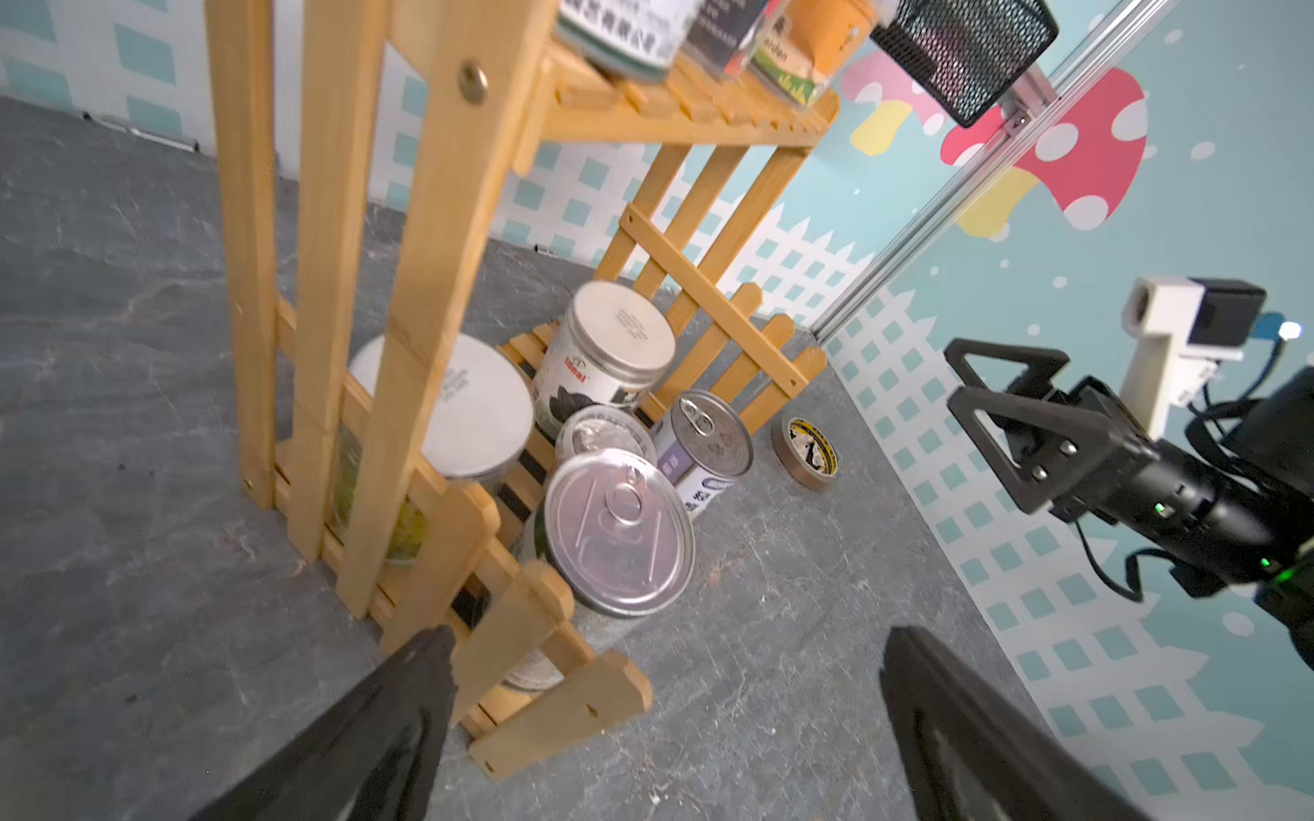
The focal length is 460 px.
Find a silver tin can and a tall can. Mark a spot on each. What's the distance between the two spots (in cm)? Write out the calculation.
Silver tin can: pixel (609, 528), depth: about 20.6 cm
Tall can: pixel (609, 354), depth: about 30.6 cm
Difference in the image plane: about 8.3 cm
Depth difference = 30.6 - 20.6 = 10.0 cm
Straight-line distance = sqrt(difference in the image plane^2 + depth difference^2) = sqrt(8.3^2 + 10.0^2) = 13.0 cm
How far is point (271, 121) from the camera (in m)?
0.132
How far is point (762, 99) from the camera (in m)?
0.225
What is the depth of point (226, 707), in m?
0.209
